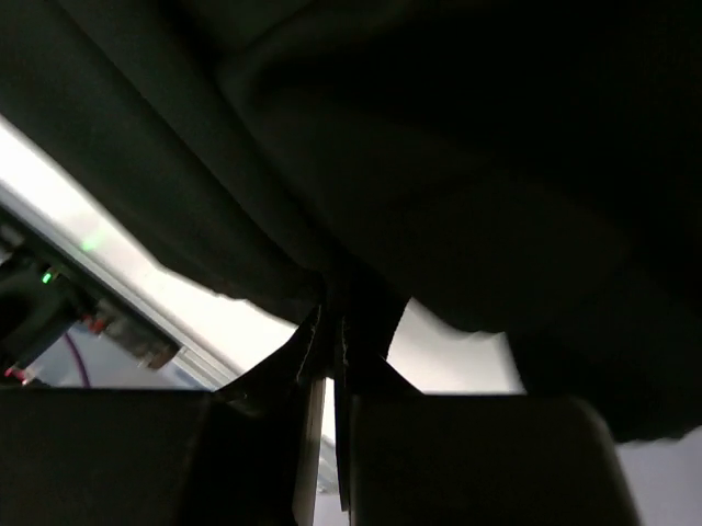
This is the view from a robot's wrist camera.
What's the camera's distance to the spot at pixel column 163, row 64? 0.134 m
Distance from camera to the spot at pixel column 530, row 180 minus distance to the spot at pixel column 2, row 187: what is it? -0.145 m
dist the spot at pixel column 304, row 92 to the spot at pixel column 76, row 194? 0.172 m
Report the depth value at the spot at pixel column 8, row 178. 0.246 m
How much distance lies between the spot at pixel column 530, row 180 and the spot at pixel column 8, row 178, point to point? 0.282 m
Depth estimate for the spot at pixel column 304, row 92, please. 0.119 m
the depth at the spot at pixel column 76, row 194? 0.227 m
